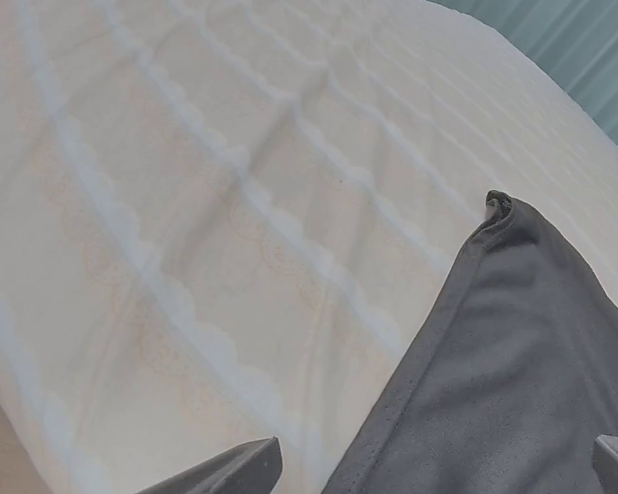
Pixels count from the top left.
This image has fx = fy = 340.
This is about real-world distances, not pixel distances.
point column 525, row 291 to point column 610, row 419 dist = 12.7 centimetres
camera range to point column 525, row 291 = 22.5 centimetres
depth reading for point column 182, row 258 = 17.7 centimetres
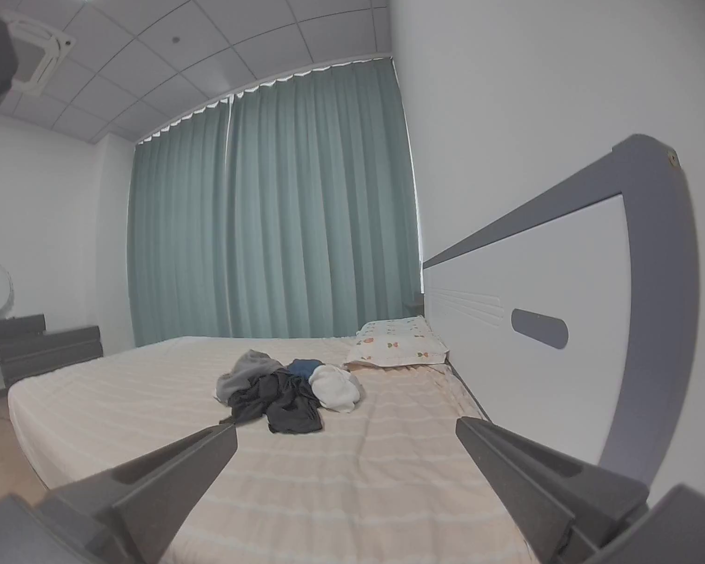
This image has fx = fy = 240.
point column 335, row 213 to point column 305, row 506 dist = 188.5 centimetres
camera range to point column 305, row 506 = 28.4 centimetres
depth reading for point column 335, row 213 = 193.1 centimetres
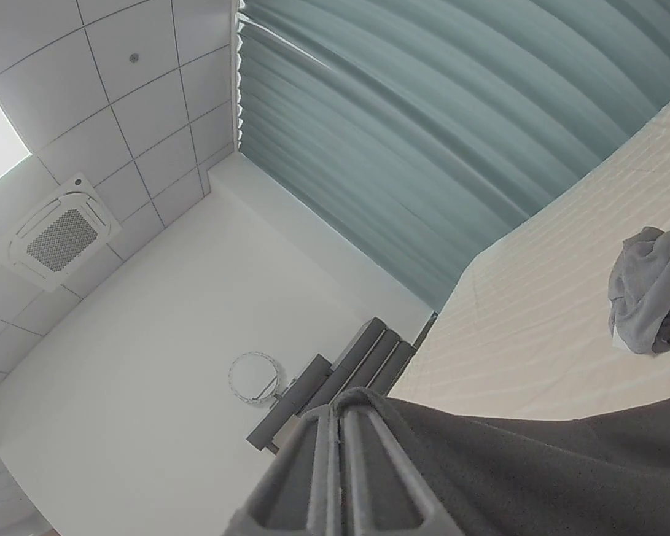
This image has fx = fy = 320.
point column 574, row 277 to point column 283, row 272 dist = 285.1 centimetres
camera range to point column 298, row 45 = 192.4 centimetres
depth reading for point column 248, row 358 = 303.8 centimetres
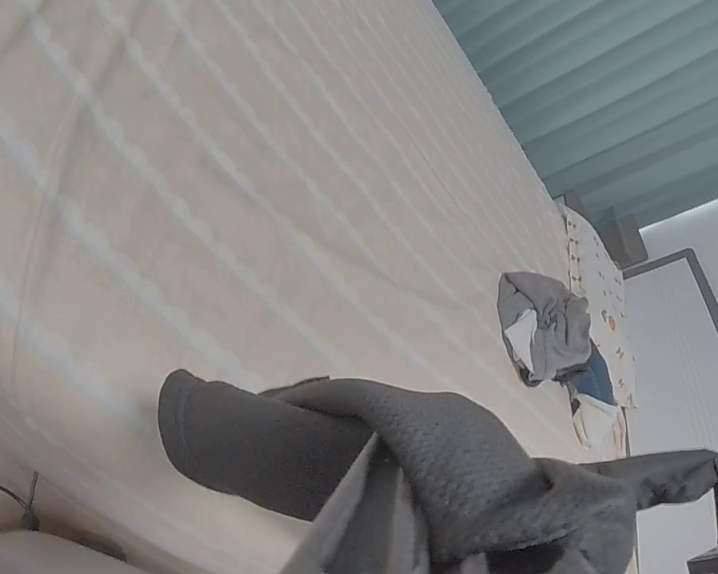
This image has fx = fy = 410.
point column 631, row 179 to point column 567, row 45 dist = 72.4 centimetres
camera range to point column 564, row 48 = 134.9 centimetres
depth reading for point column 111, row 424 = 27.6 centimetres
